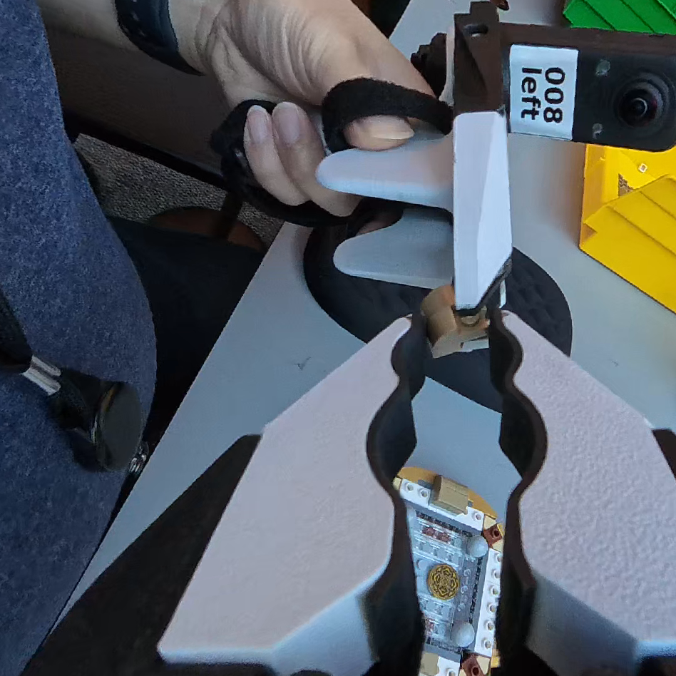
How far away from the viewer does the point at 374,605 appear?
69 mm

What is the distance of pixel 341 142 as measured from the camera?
0.650 ft

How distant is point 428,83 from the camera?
0.253 metres

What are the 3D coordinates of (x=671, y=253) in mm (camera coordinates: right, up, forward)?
(268, 68, 418)

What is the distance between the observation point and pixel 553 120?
0.254 m

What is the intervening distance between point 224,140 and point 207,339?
0.430 ft

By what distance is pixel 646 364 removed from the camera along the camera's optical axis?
0.420m

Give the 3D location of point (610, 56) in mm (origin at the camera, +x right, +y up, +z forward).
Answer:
(113, 116, 225)

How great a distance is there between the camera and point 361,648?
0.070 meters

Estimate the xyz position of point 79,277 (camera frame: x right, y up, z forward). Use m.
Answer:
(-0.087, 0.020, 0.231)

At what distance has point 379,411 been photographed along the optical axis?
0.099 metres

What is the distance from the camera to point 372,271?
200 millimetres

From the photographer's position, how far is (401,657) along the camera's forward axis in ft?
0.749
